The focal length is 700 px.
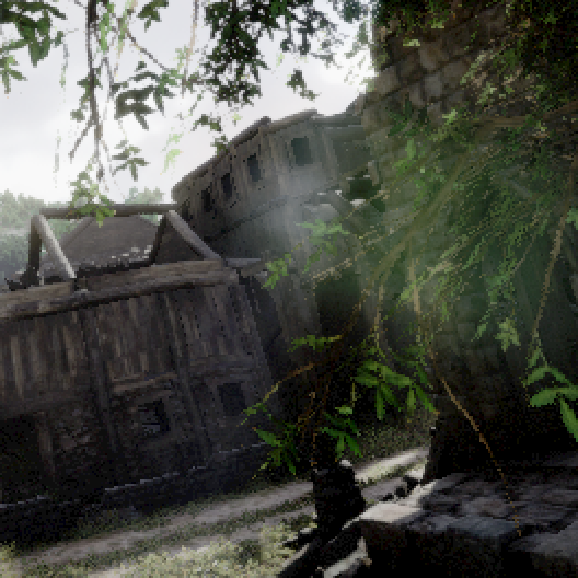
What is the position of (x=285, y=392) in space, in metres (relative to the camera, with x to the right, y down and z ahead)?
(-0.30, 4.02, 29.40)

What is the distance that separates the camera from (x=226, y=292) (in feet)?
70.7

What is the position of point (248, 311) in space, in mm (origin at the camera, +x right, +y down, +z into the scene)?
(-1335, 594, 21654)

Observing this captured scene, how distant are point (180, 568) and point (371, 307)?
46.4ft

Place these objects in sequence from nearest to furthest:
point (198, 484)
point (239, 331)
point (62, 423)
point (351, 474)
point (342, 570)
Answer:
point (342, 570) < point (351, 474) < point (198, 484) < point (62, 423) < point (239, 331)

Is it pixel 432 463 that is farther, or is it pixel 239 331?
pixel 239 331

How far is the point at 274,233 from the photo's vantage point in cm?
2435

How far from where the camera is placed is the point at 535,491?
30.9 ft

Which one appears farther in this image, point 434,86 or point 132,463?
point 132,463

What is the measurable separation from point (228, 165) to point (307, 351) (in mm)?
15941

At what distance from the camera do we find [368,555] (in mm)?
9732

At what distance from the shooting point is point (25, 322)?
737 inches

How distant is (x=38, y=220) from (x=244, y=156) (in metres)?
7.62

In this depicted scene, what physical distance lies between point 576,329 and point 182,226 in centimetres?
1570

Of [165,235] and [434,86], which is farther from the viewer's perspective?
[165,235]

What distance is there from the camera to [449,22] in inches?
384

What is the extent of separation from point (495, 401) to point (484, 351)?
703mm

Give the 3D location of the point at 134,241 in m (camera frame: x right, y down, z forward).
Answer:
(-9.08, -2.84, 39.94)

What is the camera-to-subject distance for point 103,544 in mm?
13536

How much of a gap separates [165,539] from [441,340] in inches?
250

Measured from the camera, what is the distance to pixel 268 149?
23.7 meters

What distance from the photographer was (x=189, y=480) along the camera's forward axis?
16804mm

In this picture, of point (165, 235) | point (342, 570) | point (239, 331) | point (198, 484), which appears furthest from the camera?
point (165, 235)
